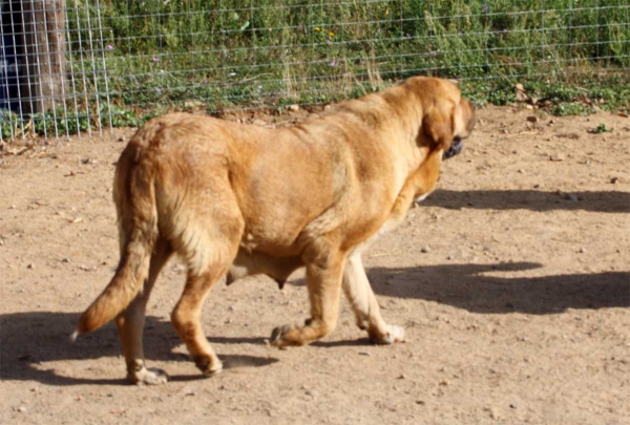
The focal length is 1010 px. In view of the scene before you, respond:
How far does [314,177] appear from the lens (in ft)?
17.3

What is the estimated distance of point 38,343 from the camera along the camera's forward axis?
591 centimetres

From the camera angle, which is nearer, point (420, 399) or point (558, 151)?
point (420, 399)

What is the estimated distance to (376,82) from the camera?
11227 mm

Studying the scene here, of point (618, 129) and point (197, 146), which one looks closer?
point (197, 146)

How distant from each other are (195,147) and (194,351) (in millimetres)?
1049

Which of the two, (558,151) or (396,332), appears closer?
(396,332)

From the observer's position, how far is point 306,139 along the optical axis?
17.7 feet

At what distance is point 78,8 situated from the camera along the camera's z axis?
35.2ft

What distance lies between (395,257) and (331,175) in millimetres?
2110

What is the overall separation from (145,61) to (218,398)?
7361 mm

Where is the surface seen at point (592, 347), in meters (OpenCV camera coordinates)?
(1.55, 0.76, 5.63)

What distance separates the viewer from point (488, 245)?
7441mm

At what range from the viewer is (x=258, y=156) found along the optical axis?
16.9 feet

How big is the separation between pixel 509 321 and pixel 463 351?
54 centimetres

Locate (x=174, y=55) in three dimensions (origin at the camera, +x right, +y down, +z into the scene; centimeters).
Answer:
(-162, -182, 1164)

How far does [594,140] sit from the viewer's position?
9.93 meters

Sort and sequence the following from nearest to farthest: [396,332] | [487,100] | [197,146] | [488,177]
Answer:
[197,146] < [396,332] < [488,177] < [487,100]

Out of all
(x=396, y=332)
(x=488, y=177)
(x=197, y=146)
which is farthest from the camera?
(x=488, y=177)

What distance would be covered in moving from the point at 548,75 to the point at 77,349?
7.24 meters

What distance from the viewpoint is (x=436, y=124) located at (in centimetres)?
556

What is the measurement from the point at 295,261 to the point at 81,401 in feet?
4.38

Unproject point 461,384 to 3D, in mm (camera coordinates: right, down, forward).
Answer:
(758, 891, 5223)
